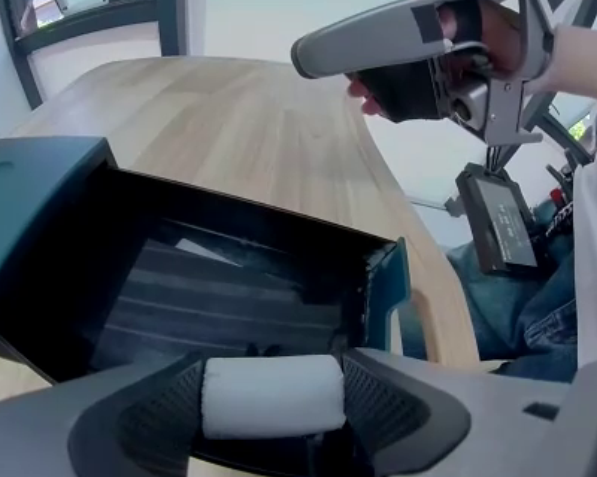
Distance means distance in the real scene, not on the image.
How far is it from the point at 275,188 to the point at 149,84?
407mm

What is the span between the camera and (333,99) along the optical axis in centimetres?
40.8

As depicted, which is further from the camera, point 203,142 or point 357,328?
point 203,142

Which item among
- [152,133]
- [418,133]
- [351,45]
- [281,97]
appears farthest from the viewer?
[418,133]

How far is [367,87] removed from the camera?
0.474ft

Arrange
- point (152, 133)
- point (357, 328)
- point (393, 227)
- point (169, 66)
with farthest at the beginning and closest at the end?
point (169, 66) > point (152, 133) > point (393, 227) > point (357, 328)

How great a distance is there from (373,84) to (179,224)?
180mm

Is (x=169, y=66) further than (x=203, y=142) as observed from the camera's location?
Yes

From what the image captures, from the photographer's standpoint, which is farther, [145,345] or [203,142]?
[203,142]

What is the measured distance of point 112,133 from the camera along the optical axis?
0.764 ft

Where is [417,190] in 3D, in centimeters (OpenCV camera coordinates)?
(80.9, -33.2, 144.6)

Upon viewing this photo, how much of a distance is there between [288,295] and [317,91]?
1.432ft

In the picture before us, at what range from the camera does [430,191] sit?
145.2 centimetres

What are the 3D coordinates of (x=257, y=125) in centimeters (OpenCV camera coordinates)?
(-5.4, -15.5, 28.7)

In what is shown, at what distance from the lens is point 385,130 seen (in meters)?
1.095

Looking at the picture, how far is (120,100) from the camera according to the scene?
0.969 feet

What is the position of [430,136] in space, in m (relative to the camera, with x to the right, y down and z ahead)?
(0.735, -0.566, 1.114)

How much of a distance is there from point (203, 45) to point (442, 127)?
1234mm

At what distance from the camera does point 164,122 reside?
0.261 m

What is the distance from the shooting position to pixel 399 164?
1.276 meters

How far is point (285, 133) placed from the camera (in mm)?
286

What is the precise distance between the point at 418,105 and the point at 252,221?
151 mm

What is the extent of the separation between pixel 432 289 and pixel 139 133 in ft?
1.233
